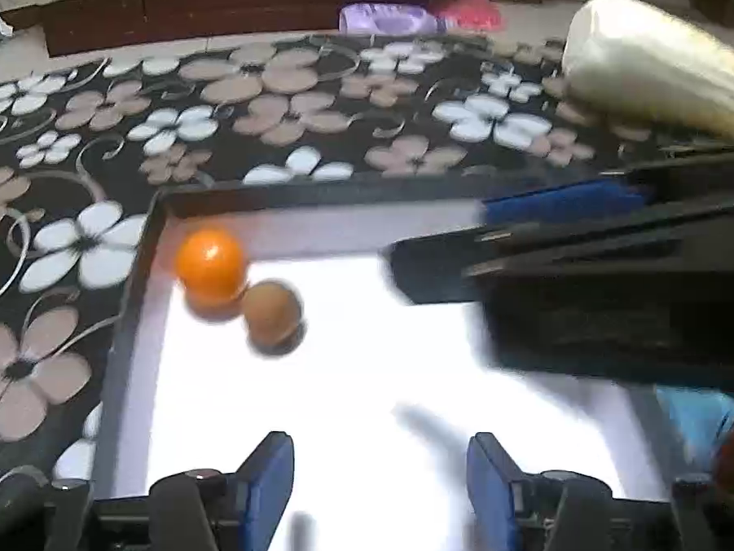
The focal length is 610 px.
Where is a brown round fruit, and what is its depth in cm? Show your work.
Location: (271, 309)
Edges: (261, 281), (283, 343)
Size in pixels = √((283 − 261)² + (343 − 281)²) = 66 px
Actual size ≈ 2.5 cm
Depth = focal length × actual size ÷ size in pixels = 610 × 2.5 ÷ 66 = 23.1 cm
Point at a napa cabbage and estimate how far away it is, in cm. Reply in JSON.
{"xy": [677, 75], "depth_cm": 36.9}
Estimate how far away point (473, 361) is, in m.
0.24
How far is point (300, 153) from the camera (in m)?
0.35
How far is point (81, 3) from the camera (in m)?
1.44
